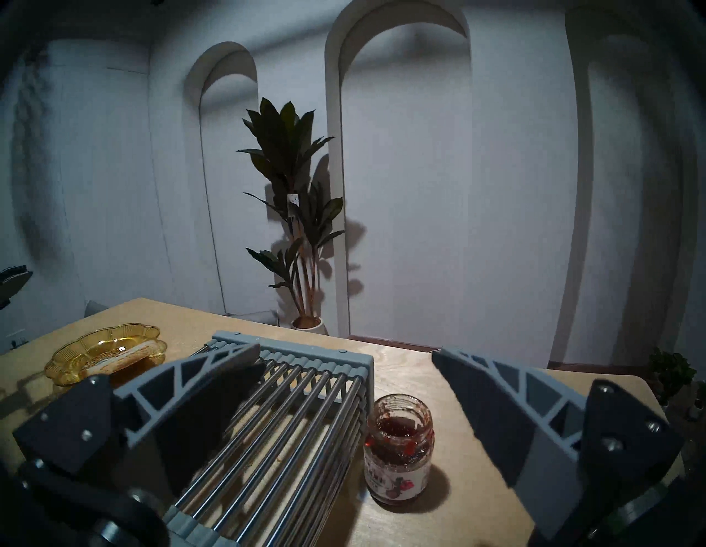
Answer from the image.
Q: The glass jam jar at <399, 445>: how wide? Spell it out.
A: five centimetres
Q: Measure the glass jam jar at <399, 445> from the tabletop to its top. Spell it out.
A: nine centimetres
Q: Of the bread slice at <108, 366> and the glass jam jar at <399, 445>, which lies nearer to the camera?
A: the glass jam jar
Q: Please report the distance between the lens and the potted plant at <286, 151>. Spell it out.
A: one hundred thirty-eight centimetres
